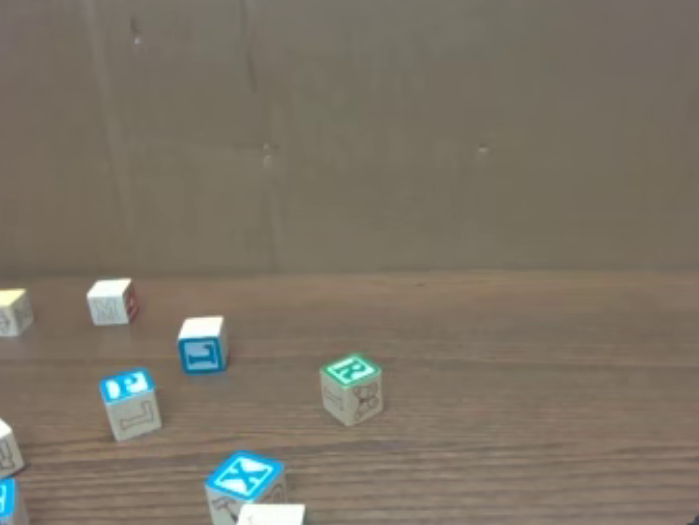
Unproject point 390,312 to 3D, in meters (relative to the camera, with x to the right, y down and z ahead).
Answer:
(0.035, 0.042, 0.557)

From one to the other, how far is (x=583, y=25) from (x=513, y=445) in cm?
34.2

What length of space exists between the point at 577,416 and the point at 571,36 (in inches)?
12.12

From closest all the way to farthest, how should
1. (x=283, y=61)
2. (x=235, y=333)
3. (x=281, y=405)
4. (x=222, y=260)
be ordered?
(x=281, y=405) < (x=235, y=333) < (x=283, y=61) < (x=222, y=260)

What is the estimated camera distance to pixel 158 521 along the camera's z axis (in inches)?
13.85

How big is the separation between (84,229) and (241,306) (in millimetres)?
200

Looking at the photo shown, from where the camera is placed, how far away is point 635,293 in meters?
0.557

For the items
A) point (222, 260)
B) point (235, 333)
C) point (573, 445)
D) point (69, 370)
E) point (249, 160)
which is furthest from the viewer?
point (222, 260)

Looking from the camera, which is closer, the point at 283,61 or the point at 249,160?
the point at 283,61

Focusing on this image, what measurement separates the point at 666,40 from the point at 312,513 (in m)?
0.449

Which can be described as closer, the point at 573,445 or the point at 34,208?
the point at 573,445

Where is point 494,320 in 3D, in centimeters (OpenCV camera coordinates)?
(11.5, 4.6, 53.2)

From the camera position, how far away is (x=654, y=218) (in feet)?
1.928

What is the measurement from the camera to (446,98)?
1.882ft

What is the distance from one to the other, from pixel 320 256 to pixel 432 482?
31.4 cm

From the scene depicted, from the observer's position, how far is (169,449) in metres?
0.411

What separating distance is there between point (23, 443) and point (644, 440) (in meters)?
0.383

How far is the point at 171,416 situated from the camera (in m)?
0.442

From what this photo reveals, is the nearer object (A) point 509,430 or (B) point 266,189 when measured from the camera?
(A) point 509,430

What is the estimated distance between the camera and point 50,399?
472 mm

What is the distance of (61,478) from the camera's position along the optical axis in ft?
1.282

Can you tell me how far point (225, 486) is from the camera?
330 millimetres

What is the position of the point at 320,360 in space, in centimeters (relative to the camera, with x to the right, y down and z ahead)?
(-2.1, 7.3, 49.6)
